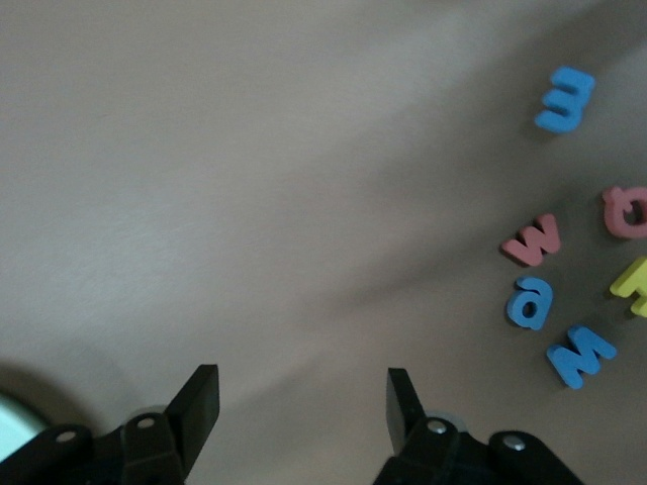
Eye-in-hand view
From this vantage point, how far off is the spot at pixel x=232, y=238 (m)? About 0.258 m.
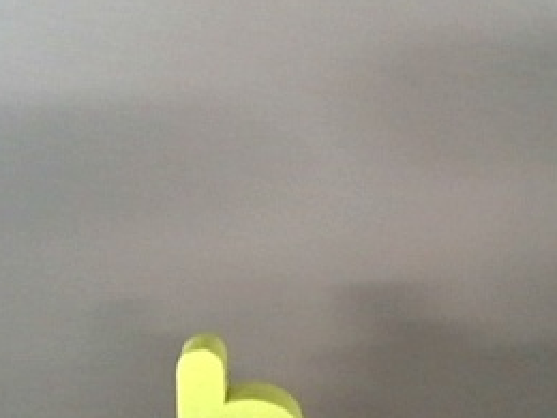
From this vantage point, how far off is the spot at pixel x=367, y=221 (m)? About 0.197 m.
